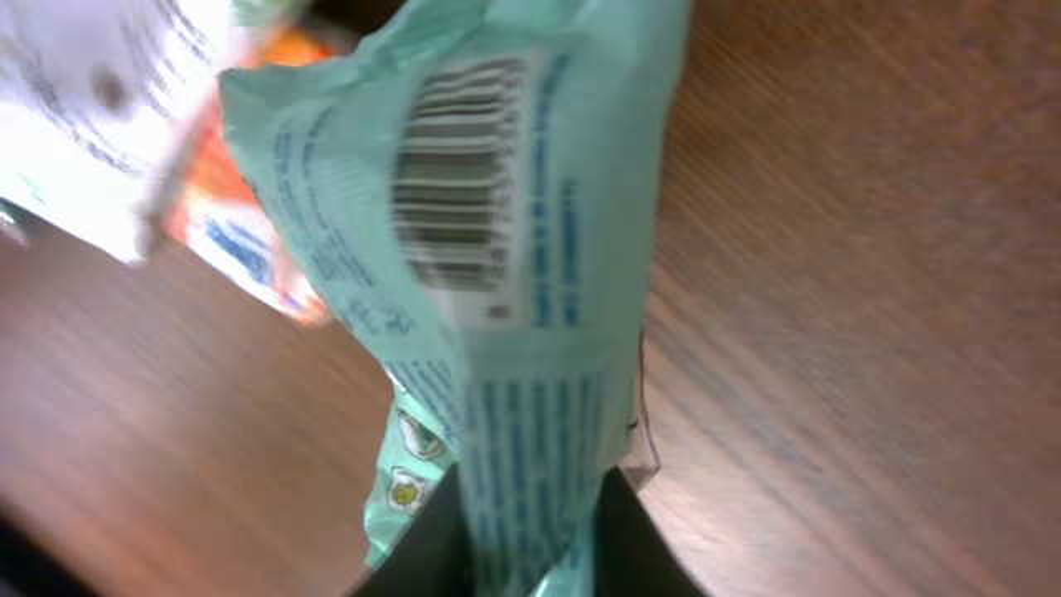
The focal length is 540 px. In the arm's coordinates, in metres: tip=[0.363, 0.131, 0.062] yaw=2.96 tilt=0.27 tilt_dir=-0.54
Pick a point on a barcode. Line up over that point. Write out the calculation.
Barcode: pixel (443, 254)
Spot straight below the gripper: (524, 494)
Gap right in the picture ≈ -0.006 m
Gap up in the picture ≈ 0.048 m
Picture right, in the arm's axes = (cos(yaw), sin(yaw)) = (cos(2.96), sin(2.96)) = (-0.984, 0.181)
Picture up, in the arm's axes = (-sin(yaw), cos(yaw)) = (-0.181, -0.984)
Move = gap right × picture right + gap up × picture up = -0.006 × (-0.984, 0.181) + 0.048 × (-0.181, -0.984) = (-0.003, -0.048) m
New position = tip + move = (0.363, 0.131) + (-0.003, -0.048) = (0.360, 0.083) m
Distance to move = √((-0.003)² + (-0.048)²) = 0.048 m
Lined up already (within 0.02 m)? 0.048 ≥ 0.02, so no
